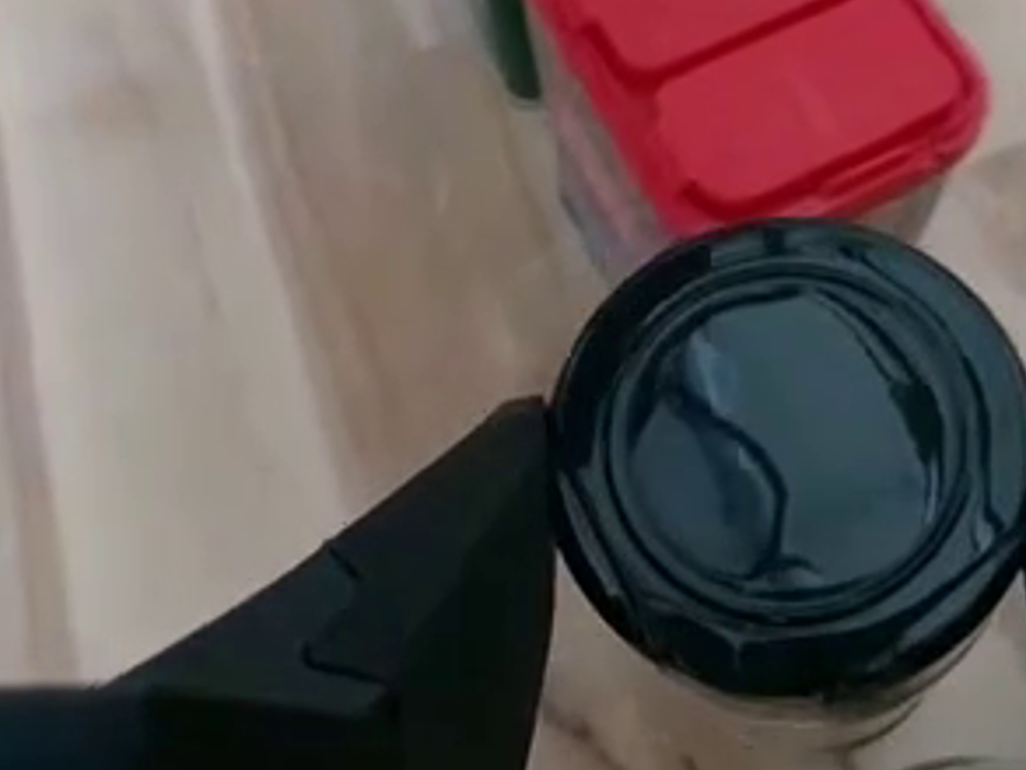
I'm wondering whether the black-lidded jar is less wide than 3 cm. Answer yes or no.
No.
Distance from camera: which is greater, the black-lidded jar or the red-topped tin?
red-topped tin
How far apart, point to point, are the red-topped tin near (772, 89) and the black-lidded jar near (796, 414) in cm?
6.0
